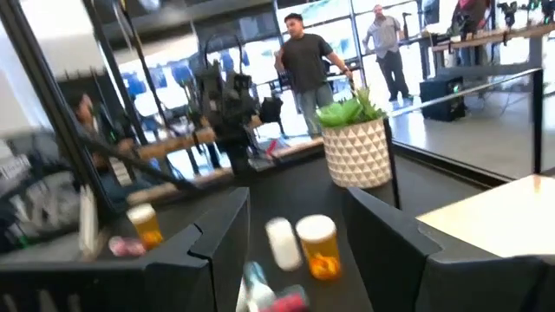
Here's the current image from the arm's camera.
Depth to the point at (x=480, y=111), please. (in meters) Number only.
3.068
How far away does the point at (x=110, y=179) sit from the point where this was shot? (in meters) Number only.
0.746
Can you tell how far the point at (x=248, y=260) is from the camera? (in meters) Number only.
0.413
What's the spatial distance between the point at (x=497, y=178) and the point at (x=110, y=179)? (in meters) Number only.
0.841
